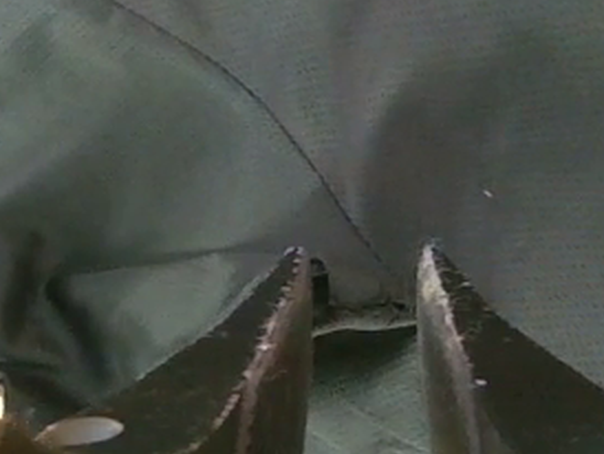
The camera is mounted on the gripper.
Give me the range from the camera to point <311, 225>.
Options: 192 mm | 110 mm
192 mm
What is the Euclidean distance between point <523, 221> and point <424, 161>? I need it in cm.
2.3 cm.
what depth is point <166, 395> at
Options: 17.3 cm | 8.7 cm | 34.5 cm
8.7 cm
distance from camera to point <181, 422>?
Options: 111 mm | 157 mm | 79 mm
79 mm
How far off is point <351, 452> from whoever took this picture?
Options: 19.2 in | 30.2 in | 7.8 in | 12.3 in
7.8 in
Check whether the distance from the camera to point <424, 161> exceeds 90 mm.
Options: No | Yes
Yes
